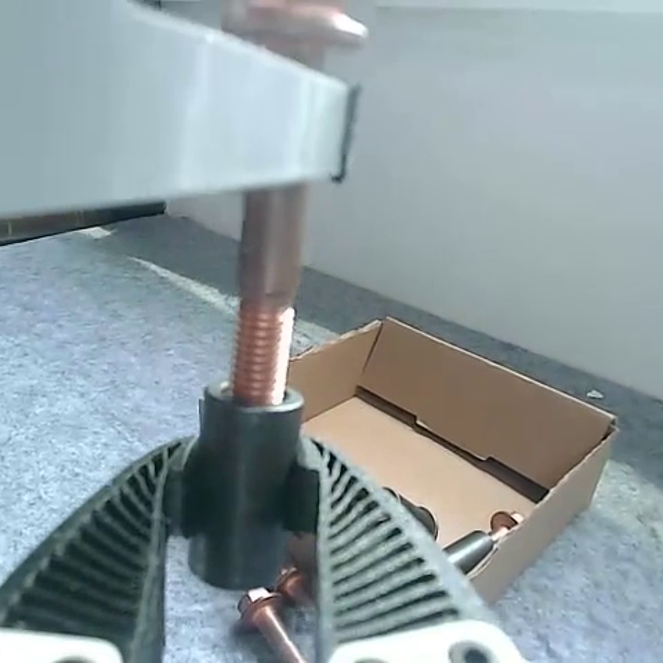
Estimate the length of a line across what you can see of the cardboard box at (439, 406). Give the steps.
Actual span ≈ 16.0 cm
Edge pixels: (358, 330), (566, 524)
Span in the image = √((566 - 358)² + (524 - 330)²) = 284 px
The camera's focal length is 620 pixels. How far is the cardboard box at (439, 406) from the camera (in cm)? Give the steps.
Distance = focal length × actual span / span in the image = 620 × 16.0 / 284 = 34.9 cm
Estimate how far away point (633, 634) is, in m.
0.262
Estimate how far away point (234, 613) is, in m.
0.262
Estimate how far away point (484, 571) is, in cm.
23.8
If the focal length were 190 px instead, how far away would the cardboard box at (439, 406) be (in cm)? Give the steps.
Distance = focal length × actual span / span in the image = 190 × 16.0 / 284 = 10.7 cm
